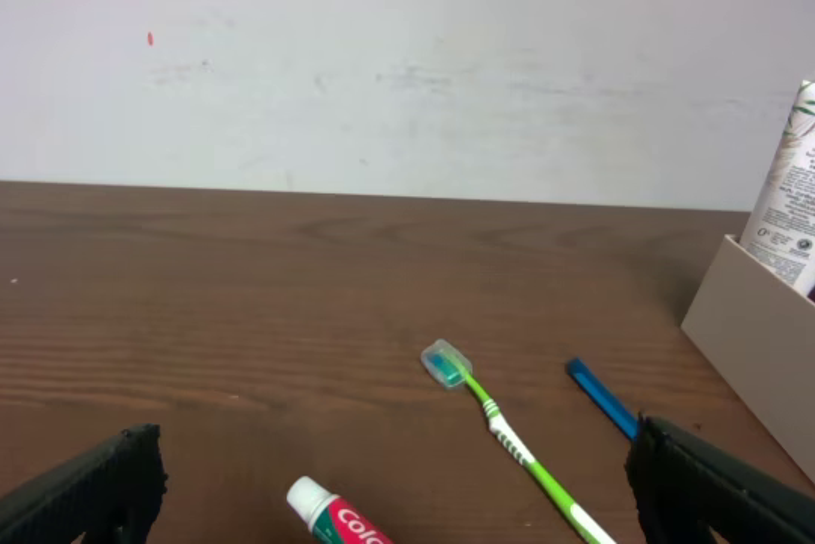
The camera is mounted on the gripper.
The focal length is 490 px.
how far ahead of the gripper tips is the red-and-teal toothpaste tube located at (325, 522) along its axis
0.086 m
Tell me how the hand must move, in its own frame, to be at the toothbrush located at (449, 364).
right: 0.044 m, down: 0.139 m, forward: 0.213 m
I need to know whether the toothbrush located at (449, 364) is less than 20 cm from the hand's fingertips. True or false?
false
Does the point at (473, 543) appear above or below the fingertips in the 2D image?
below
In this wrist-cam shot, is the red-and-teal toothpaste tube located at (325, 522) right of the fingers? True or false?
false
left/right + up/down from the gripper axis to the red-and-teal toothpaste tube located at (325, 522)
left: 0.029 m, down: 0.137 m
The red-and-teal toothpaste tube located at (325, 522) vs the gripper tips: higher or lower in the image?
lower
